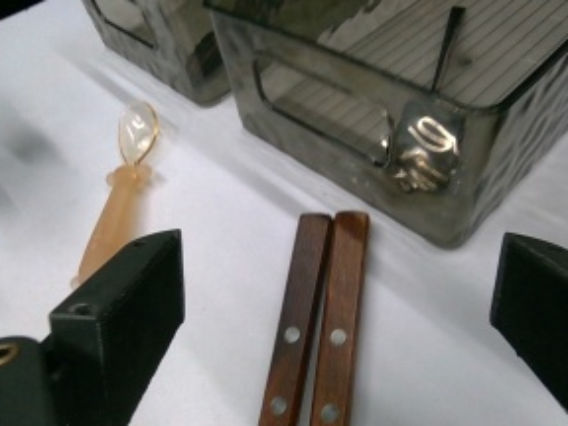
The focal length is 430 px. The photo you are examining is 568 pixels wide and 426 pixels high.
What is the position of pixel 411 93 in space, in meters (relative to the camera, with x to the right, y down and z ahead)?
(0.042, -0.040, 0.142)

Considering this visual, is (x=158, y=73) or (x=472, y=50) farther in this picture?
(x=158, y=73)

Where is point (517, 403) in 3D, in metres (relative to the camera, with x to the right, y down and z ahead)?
(0.081, 0.066, 0.144)

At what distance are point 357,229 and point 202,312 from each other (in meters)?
0.08

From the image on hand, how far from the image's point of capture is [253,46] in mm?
197

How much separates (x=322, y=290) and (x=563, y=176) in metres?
0.13

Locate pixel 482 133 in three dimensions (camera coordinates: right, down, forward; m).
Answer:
(0.063, -0.025, 0.134)

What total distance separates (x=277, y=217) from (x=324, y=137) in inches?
1.81

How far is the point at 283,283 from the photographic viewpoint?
19.0 cm

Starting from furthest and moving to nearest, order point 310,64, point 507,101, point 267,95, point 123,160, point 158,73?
1. point 158,73
2. point 123,160
3. point 267,95
4. point 310,64
5. point 507,101

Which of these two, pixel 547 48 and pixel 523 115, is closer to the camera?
pixel 523 115

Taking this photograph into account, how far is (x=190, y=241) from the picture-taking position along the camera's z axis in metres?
0.21

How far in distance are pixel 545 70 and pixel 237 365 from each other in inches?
6.01

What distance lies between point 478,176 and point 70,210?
21.2 centimetres

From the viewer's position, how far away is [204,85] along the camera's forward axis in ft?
0.90

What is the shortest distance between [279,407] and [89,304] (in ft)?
0.34

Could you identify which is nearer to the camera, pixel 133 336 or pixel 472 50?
pixel 133 336

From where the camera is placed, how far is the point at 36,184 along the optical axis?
0.27 m

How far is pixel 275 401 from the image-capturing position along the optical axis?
0.15m

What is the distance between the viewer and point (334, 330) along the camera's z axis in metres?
0.16

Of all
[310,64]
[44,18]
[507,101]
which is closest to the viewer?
[507,101]

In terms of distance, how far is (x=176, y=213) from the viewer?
0.23 meters

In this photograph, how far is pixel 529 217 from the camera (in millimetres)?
191
